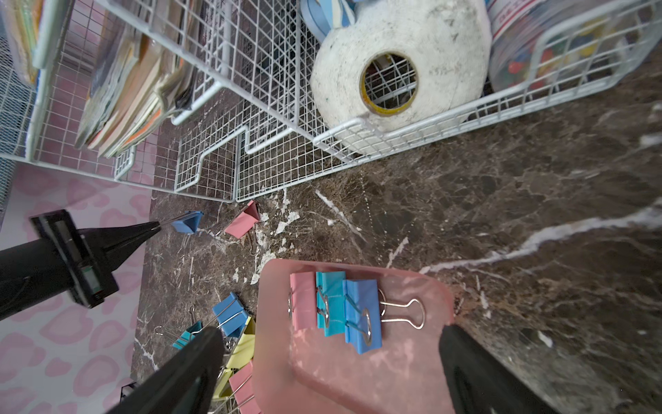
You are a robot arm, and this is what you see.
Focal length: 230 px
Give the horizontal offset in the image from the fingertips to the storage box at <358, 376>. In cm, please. right: 2.6 centimeters
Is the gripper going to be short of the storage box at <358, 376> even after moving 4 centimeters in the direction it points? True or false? true
